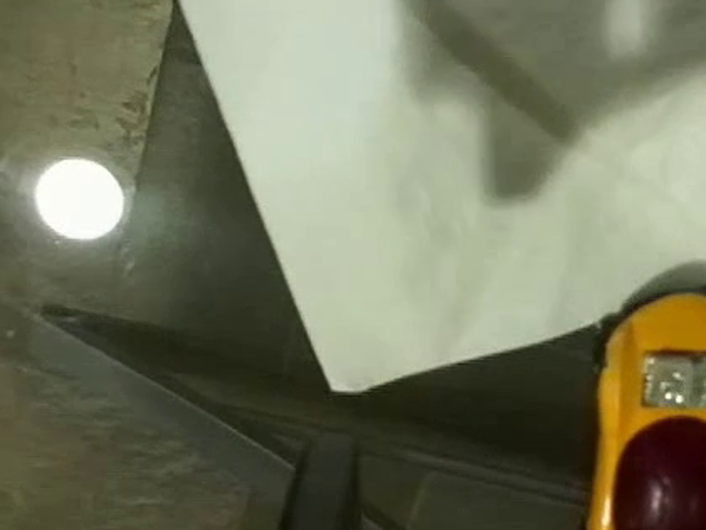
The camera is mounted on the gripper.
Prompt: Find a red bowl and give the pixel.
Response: Not in frame

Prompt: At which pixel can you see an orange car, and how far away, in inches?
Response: column 676, row 468, 8.5 inches

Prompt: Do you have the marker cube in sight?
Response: No

